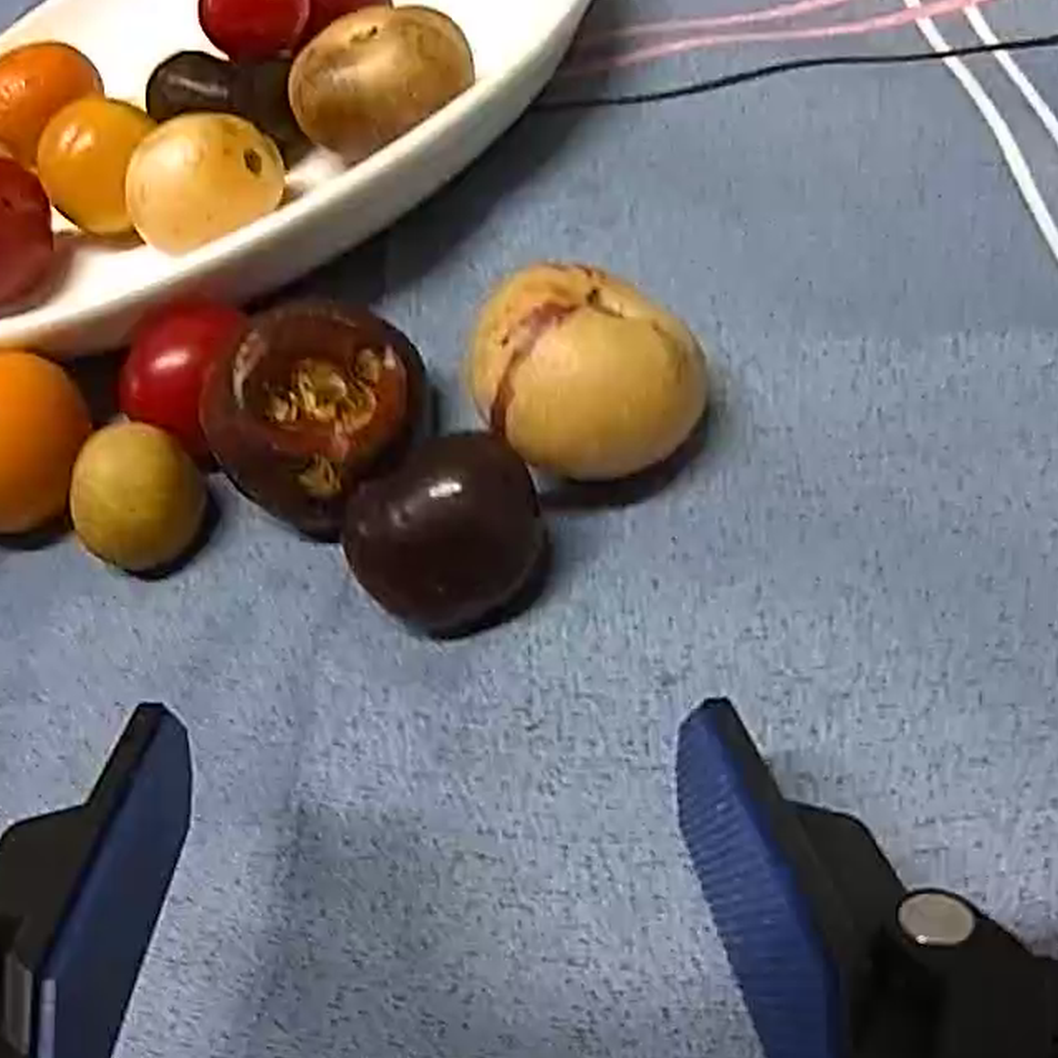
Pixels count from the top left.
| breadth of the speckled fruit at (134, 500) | 0.03 meters |
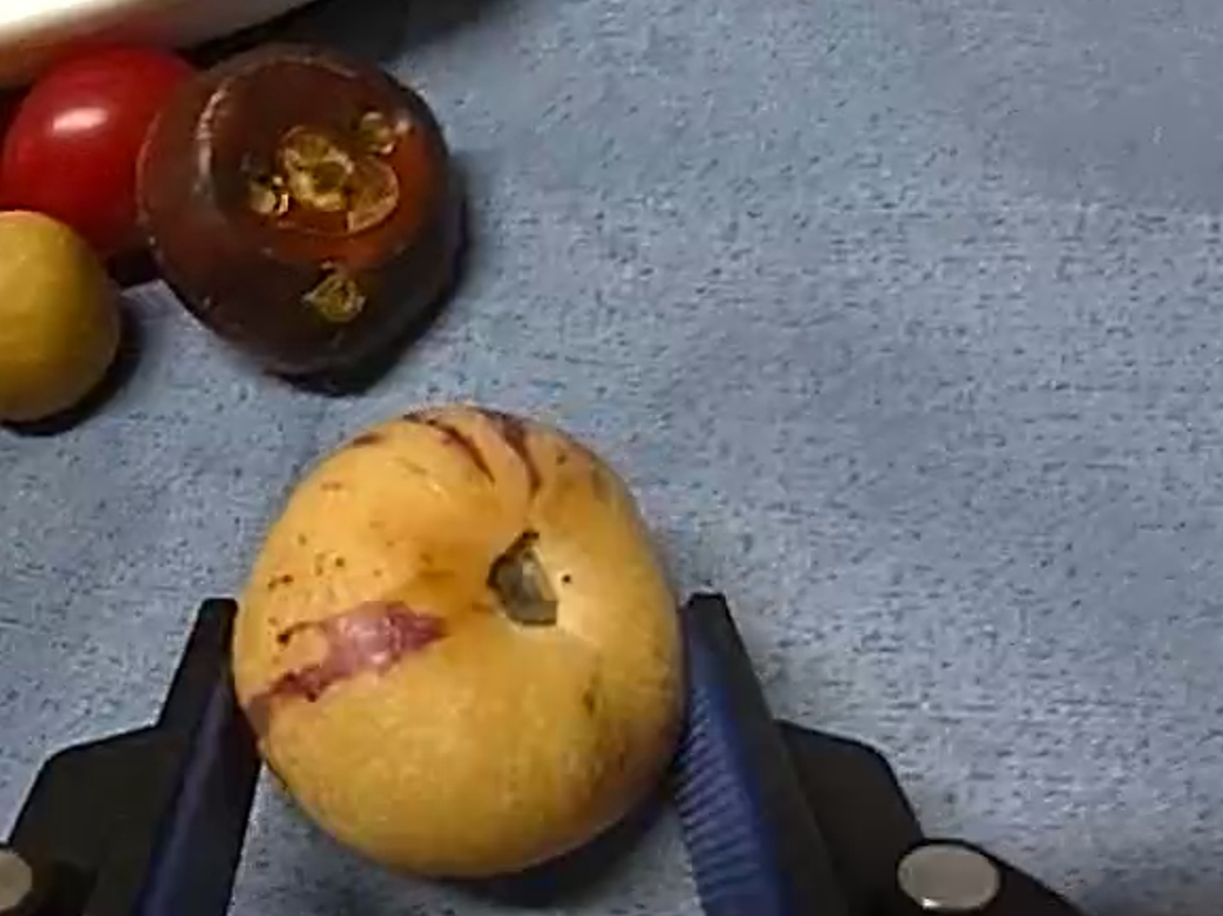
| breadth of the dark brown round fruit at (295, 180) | 0.04 meters |
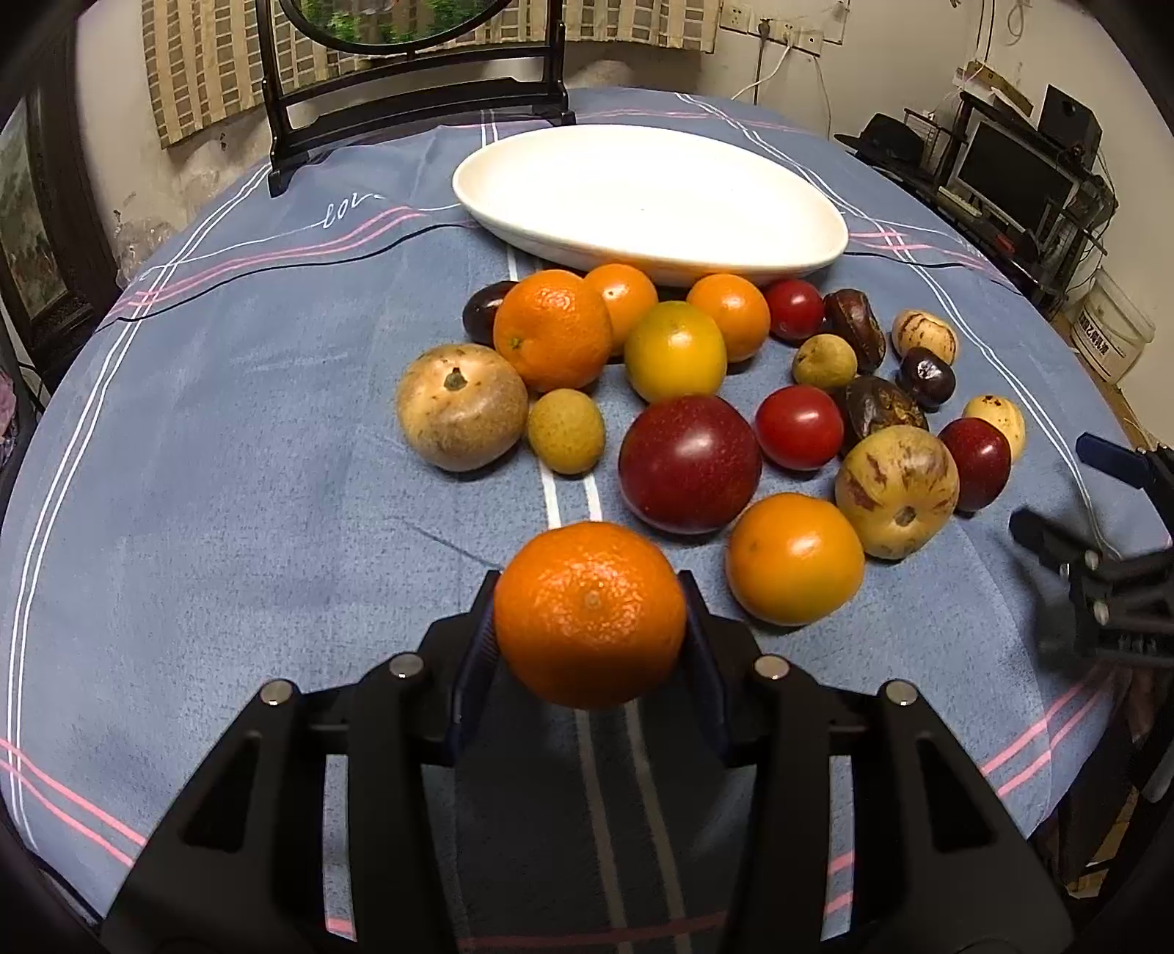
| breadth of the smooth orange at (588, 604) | 0.04 meters |
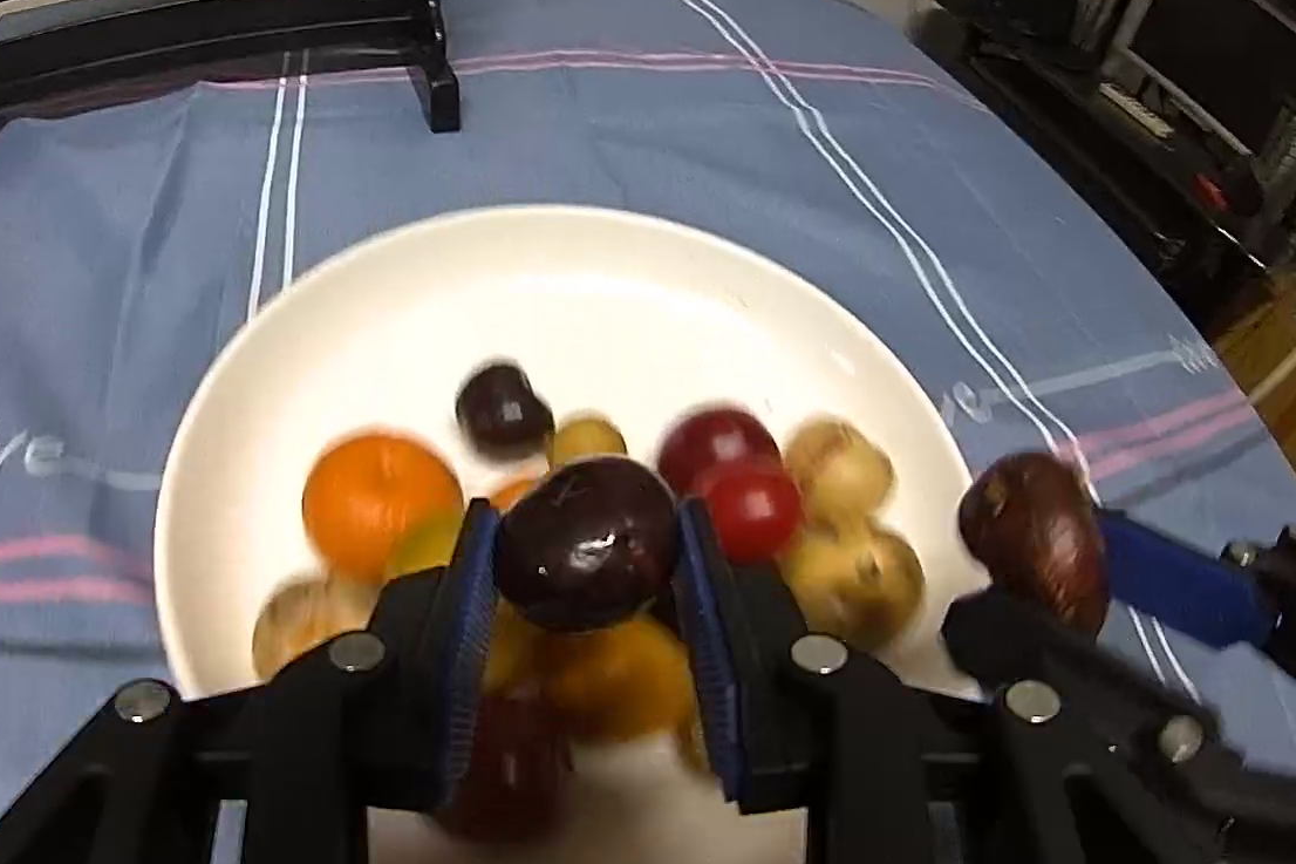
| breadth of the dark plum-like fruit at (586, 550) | 0.03 meters |
